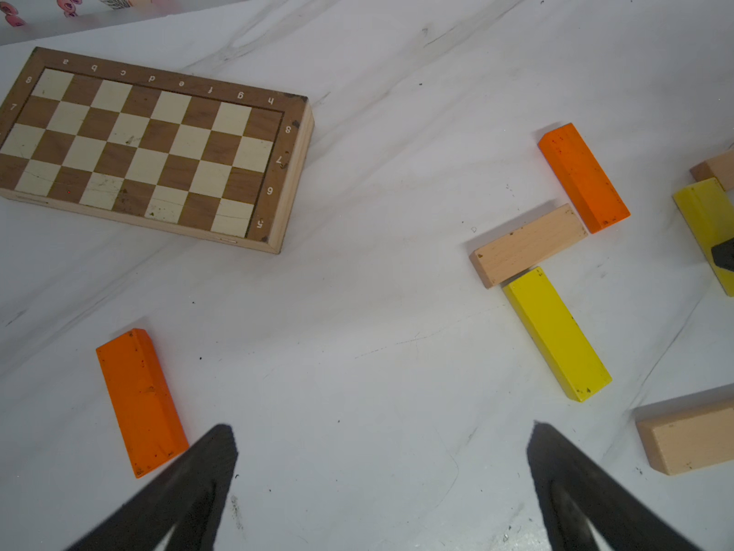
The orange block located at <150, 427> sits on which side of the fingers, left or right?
Left.
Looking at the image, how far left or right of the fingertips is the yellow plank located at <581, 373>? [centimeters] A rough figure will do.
Right: 14cm.
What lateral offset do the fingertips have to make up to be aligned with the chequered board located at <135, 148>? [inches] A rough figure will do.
Left: 8in.
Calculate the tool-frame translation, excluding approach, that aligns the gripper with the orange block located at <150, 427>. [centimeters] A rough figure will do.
Left: 16cm, down: 9cm.
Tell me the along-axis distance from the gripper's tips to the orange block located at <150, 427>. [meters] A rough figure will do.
0.08m.
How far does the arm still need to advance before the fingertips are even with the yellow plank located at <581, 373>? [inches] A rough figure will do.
4in.
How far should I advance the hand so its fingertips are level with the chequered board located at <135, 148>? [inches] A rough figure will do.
8in.
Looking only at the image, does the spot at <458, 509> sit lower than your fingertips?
Yes.
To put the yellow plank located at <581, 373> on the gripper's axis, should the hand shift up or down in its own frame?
Down.
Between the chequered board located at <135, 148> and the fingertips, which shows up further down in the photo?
The fingertips.
